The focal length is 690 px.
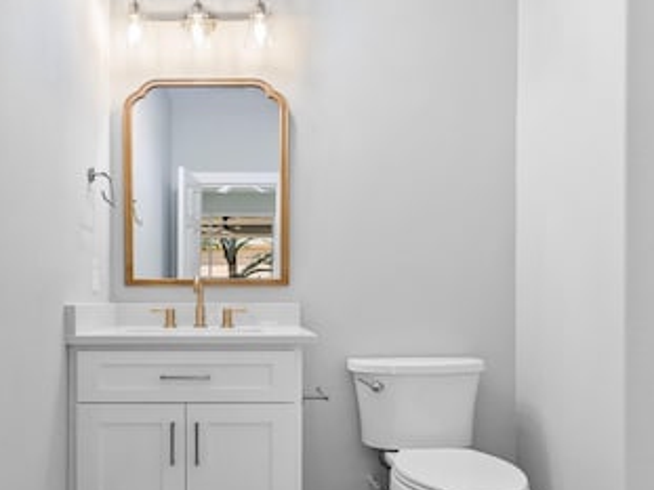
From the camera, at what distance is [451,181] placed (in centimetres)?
296

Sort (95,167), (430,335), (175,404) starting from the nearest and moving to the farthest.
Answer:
(175,404)
(95,167)
(430,335)

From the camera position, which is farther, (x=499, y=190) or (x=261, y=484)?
(x=499, y=190)

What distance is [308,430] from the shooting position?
280 centimetres

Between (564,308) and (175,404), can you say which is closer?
(175,404)

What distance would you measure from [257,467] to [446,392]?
0.86 m

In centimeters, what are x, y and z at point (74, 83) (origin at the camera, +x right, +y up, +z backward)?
(-80, 51, -213)

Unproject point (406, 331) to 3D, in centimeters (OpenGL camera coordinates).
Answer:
(31, -35, -289)

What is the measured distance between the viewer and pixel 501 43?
9.90 ft

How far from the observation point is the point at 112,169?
2.72m

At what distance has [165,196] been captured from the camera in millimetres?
2775

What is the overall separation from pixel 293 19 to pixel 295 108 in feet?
1.16

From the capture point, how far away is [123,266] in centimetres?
272

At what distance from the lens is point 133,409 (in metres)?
2.04

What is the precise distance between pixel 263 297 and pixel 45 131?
126cm

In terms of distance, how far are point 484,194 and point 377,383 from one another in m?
0.90

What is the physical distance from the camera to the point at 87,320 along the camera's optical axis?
2.17 metres

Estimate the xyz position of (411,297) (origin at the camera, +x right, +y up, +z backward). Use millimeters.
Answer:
(322, -218, -2903)

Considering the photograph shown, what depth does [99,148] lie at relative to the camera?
2.53 meters

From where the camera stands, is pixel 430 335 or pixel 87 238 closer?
pixel 87 238

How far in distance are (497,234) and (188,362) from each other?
1.46m

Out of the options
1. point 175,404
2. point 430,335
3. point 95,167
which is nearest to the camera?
point 175,404

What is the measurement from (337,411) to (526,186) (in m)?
1.14
